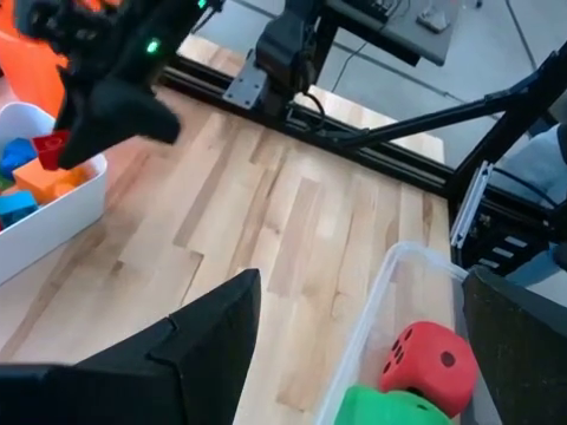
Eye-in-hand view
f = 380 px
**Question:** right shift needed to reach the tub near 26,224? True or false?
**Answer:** False

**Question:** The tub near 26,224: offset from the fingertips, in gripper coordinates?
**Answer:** 29.1 cm left / 7.3 cm down / 23.3 cm forward

